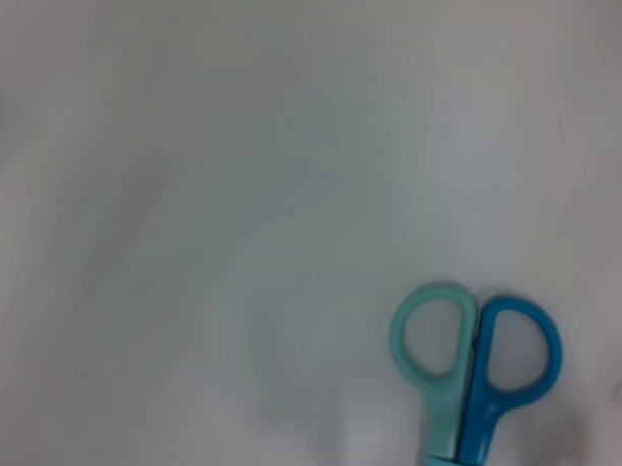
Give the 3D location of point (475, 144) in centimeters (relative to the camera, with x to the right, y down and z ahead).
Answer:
(5.2, -2.8, 19.6)

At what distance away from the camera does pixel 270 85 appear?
213mm

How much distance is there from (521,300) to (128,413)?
5.64 inches

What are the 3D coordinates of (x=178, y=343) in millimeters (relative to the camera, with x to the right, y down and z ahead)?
(-47, 39, 223)

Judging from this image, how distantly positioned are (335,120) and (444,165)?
0.039 meters

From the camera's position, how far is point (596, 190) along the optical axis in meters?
0.187

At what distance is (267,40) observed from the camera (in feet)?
0.699

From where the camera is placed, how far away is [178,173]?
0.222 metres

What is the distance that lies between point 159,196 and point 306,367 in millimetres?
80

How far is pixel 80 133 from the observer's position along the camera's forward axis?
0.232 metres

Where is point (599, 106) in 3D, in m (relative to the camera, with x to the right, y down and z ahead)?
(0.087, -0.038, 0.187)

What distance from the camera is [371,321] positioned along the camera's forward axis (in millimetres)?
205

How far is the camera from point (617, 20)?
18.5cm

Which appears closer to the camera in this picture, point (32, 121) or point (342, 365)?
point (342, 365)

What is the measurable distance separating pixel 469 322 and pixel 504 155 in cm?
5.3

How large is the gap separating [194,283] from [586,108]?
0.460 feet

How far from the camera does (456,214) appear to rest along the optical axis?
0.648 ft

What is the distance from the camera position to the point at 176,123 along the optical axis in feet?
0.730

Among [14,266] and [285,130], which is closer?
[285,130]

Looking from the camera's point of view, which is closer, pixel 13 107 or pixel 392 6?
pixel 392 6

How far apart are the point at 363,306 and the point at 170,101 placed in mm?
100
